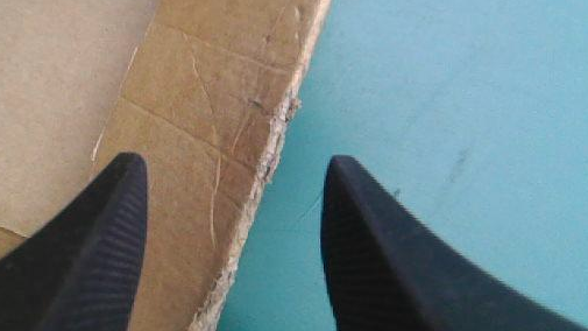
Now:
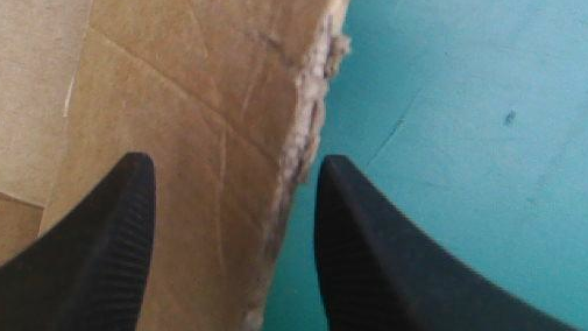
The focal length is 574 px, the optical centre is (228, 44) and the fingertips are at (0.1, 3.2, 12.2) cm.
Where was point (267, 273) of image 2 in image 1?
[244, 233]
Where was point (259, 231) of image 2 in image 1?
[240, 209]
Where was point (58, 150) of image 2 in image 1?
[65, 196]
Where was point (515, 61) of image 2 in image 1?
[401, 153]
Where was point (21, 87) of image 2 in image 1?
[41, 144]
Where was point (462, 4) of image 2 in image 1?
[368, 110]
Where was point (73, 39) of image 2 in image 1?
[90, 109]
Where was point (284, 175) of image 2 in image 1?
[259, 175]
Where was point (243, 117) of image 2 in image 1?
[233, 148]
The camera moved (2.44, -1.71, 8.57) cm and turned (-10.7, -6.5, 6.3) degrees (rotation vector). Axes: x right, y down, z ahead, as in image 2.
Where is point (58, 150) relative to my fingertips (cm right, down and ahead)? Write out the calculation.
In image 1: (65, 196)
Lens distortion: small
Corrected for the turn = (65, 196) rotated by (10.7, 6.5, -6.3) degrees = (148, 96)
Parallax in x = 148 − 58 = 90 px
Pixels from centre = 148 − 228 = -80 px
Depth = (focal length × move right − pixels from centre × move ahead) / parallax = (574 × 2.44 − (-80) × 8.57) / 90 = (1400.56 − (-685.6)) / 90 = 2086.16 / 90 = 23.2 cm
Right of the camera = (x − centre x) × depth / focal length = (58 − 228) × 23.2 / 574 = -6.9 cm
Down from the camera = (y − centre y) × depth / focal length = (150 − 44) × 23.2 / 574 = 4.3 cm
From the fingertips = (right, down, depth) − fingertips = (-6.9, 4.3, 23.2) − (0.1, 3.2, 12.2) = (-7.0, 1.1, 11.0) cm
Would closing now pinch that exact spot? no
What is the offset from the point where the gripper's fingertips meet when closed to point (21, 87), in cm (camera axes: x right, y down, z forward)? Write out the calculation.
In image 1: (41, 144)
Lens distortion: small
Corrected for the turn = (41, 144) rotated by (10.7, 6.5, -6.3) degrees = (119, 50)
Parallax in x = 119 − 21 = 98 px
Pixels from centre = 119 − 228 = -109 px
Depth = (focal length × move right − pixels from centre × move ahead) / parallax = (574 × 2.44 − (-109) × 8.57) / 98 = (1400.56 − (-934.13)) / 98 = 2334.69 / 98 = 23.8 cm
Right of the camera = (x − centre x) × depth / focal length = (21 − 228) × 23.8 / 574 = -8.6 cm
Down from the camera = (y − centre y) × depth / focal length = (87 − 44) × 23.8 / 574 = 1.8 cm
From the fingertips = (right, down, depth) − fingertips = (-8.6, 1.8, 23.8) − (0.1, 3.2, 12.2) = (-8.7, -1.4, 11.6) cm
Would closing now pinch that exact spot? no
